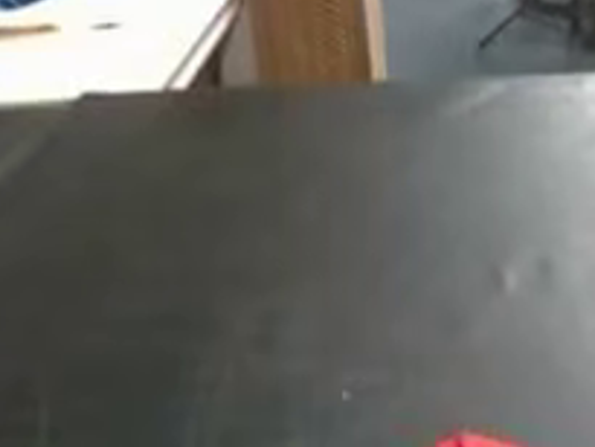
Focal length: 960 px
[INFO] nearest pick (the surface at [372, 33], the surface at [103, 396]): surface at [103, 396]
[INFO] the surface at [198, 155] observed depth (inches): 19.1
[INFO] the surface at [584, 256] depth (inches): 13.7
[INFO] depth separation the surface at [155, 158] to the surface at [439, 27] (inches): 119.5
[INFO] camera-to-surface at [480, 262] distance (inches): 13.9
